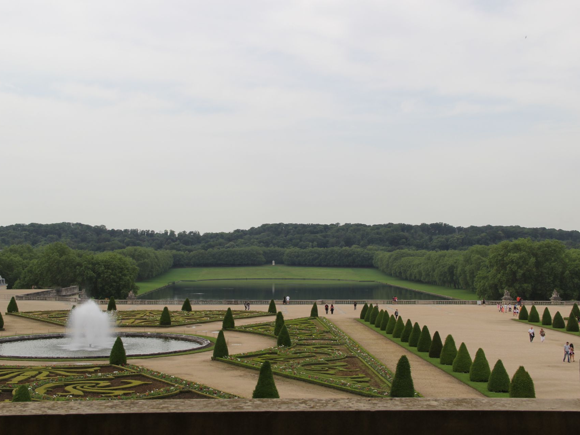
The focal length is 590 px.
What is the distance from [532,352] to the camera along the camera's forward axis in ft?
103

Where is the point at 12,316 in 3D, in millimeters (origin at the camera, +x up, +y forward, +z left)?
(-7968, 47397, 22417)

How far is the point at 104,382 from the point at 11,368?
17.1 ft

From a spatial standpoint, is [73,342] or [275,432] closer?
[275,432]

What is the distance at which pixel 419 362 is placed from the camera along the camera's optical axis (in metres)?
28.6

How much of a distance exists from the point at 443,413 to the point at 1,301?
218 feet

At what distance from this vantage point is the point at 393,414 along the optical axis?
4544 mm

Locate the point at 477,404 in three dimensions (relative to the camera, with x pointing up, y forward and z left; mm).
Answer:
(-1504, 4683, -1502)

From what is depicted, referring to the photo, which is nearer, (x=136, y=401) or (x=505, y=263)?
(x=136, y=401)

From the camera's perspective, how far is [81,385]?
21.4 m

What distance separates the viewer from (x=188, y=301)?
5220 cm

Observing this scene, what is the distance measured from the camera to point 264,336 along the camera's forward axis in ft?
124

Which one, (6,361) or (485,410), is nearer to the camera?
(485,410)

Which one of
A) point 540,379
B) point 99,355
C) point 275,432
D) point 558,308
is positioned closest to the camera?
point 275,432

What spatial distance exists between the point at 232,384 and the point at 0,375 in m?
9.46

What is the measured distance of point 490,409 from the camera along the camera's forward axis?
457 centimetres

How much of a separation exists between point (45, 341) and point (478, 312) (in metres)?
38.8

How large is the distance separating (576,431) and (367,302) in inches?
2715

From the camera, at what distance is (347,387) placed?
2133cm

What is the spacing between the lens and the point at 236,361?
26941 millimetres

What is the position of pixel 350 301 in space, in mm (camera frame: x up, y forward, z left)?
(-10322, 71442, -7434)

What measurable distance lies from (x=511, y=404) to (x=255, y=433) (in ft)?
6.73

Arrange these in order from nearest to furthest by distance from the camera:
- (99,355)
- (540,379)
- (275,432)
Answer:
(275,432) < (540,379) < (99,355)
